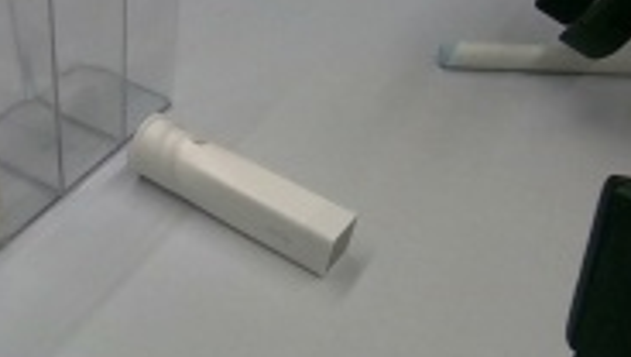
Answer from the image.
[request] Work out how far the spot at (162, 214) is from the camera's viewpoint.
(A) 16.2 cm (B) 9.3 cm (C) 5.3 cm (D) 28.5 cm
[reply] (D)
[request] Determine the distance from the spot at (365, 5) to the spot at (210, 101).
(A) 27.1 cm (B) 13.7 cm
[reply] (B)
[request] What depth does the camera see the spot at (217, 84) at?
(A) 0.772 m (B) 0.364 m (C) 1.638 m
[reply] (B)
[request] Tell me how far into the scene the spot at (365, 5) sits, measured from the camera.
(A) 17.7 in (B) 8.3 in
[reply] (A)
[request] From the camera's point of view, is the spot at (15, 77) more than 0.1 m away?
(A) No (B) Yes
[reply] (B)
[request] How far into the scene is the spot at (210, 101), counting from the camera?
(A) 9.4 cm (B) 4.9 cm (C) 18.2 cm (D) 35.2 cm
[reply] (D)
